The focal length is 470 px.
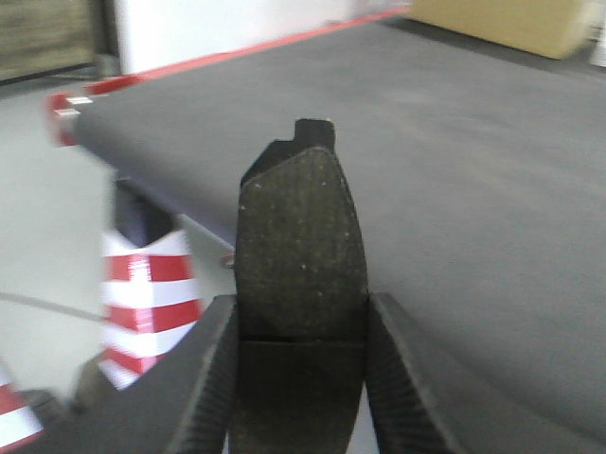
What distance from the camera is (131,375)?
3.477 ft

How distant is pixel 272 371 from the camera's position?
0.120 m

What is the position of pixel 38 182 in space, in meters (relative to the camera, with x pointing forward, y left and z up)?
(1.936, 1.081, 0.124)

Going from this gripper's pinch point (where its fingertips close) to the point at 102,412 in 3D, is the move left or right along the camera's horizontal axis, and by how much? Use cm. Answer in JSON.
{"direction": "left", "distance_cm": 2.9}

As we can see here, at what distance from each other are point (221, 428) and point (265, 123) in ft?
2.201

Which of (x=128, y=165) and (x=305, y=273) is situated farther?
(x=128, y=165)

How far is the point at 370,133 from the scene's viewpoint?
742 millimetres

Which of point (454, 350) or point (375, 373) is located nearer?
point (375, 373)

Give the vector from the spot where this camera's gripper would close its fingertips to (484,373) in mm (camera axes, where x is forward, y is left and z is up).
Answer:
(282, -155, -108)

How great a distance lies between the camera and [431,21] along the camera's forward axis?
132.2 centimetres

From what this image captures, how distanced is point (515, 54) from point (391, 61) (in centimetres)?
35.4

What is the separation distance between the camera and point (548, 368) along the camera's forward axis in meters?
0.406

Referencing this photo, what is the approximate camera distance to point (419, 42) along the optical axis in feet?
3.924

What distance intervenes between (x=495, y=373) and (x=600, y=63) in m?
1.059

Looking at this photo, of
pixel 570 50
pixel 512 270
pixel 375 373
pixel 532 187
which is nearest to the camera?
pixel 375 373

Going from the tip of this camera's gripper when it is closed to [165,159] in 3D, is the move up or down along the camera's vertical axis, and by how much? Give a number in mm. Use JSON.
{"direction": "up", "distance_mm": 103}

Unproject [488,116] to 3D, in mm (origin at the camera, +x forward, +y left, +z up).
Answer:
(833, -330, 169)

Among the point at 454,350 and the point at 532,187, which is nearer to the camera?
the point at 454,350

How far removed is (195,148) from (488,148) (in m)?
0.445

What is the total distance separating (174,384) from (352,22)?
1366mm

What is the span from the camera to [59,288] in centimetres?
147.4

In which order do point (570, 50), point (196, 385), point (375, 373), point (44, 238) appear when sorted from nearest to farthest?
point (196, 385), point (375, 373), point (570, 50), point (44, 238)

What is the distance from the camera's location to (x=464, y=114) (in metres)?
0.832

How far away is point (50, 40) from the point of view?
2.558 meters

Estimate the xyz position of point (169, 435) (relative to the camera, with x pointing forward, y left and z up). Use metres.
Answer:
(0.062, 0.017, -0.029)

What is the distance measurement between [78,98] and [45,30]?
2.141m

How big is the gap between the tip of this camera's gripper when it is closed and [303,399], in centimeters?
1.9
